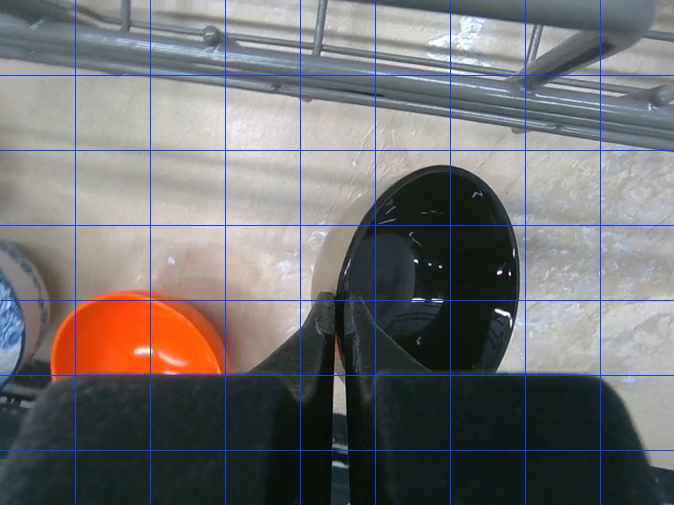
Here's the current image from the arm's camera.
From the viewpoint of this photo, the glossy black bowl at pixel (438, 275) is twenty-one centimetres away.
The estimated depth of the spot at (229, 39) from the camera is eleven centimetres.
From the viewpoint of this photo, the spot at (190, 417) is three centimetres away.
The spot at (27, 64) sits twenty-seven centimetres from the camera.
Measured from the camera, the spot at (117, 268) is thirty centimetres away.
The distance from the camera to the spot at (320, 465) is seven centimetres.
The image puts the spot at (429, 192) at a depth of eighteen centimetres.
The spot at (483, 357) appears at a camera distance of twenty centimetres.
